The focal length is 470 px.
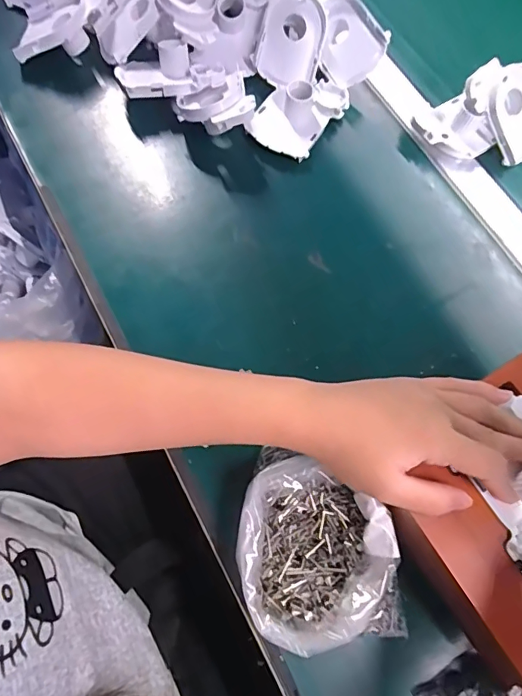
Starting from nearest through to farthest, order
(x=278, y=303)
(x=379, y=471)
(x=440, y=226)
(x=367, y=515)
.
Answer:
(x=379, y=471)
(x=367, y=515)
(x=278, y=303)
(x=440, y=226)

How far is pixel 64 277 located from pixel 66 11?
255 mm

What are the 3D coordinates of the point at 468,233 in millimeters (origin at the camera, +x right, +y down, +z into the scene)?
(191, -106, 434)

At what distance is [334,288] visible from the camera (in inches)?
15.99

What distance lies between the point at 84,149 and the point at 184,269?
16.0 cm

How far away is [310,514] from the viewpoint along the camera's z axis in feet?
1.051

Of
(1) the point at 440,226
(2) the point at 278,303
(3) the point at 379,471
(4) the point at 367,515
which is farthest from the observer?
(1) the point at 440,226

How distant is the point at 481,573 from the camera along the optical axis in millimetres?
281

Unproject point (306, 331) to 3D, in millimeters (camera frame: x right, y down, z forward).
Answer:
(37, -13, 389)

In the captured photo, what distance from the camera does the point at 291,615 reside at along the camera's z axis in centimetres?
29.8

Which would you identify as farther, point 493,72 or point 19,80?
point 19,80

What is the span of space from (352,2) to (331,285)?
285 mm

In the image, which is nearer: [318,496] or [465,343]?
[318,496]

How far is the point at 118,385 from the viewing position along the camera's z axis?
29.1 centimetres

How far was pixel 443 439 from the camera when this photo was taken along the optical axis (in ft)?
0.861

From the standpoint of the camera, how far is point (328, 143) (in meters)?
0.464

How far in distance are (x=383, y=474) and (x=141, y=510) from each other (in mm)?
311

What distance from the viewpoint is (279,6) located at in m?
0.447

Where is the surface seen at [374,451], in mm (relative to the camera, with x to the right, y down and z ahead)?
(65, 59, 269)

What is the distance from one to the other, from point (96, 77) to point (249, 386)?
1.263 feet

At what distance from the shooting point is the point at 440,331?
404 mm

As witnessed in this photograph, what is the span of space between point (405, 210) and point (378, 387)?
0.220m

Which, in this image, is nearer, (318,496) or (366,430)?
(366,430)
